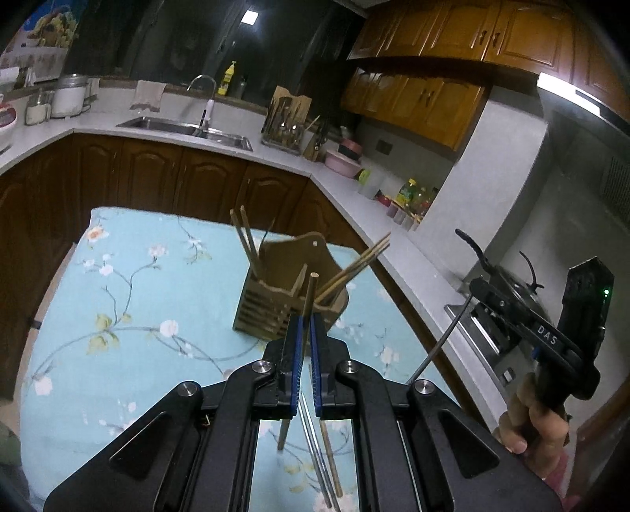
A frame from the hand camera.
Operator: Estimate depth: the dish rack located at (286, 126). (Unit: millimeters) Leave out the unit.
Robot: 1447
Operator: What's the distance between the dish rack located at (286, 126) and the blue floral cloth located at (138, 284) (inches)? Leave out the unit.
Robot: 56.6
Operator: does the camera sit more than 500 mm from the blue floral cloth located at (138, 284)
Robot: No.
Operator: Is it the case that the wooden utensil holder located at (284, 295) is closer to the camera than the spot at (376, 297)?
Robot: Yes.
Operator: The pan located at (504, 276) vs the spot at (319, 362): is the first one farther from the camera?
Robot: Yes.
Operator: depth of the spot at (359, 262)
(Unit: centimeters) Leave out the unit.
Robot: 36.8
